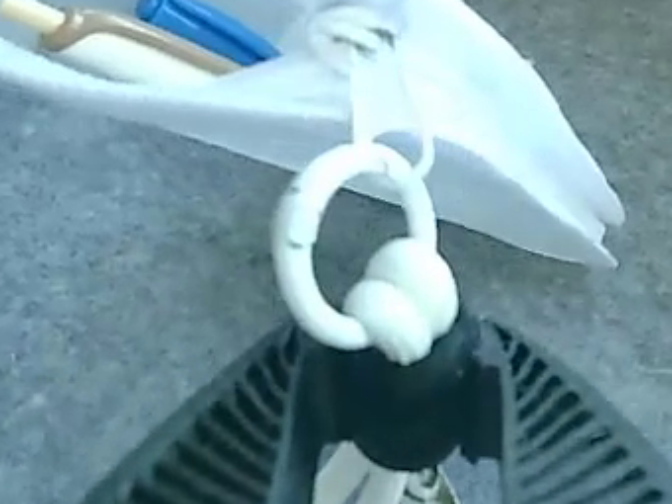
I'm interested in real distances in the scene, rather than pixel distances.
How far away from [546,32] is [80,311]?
0.233m

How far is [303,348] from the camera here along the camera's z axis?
0.400ft

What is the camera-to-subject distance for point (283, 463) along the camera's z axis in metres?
0.103

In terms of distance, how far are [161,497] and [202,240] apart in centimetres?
23.4

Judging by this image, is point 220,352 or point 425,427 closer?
point 425,427

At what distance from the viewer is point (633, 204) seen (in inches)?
12.96

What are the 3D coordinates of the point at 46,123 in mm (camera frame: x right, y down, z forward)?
(-113, -51, 368)

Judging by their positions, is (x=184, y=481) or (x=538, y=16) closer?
(x=184, y=481)

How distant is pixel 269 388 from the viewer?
114mm

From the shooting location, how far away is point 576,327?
0.966ft

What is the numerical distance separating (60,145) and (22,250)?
5.3 cm

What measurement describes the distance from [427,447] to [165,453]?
4.0cm

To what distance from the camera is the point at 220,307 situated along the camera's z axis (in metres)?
0.308

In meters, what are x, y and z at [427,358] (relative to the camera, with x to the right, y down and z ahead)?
(0.012, 0.014, 0.120)

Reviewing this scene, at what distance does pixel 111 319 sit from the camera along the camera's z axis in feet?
1.006

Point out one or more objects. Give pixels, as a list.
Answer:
- blue pen (206, 26)
- tan pencil (97, 36)

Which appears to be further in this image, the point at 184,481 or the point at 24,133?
the point at 24,133

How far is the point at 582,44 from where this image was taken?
1.284 feet
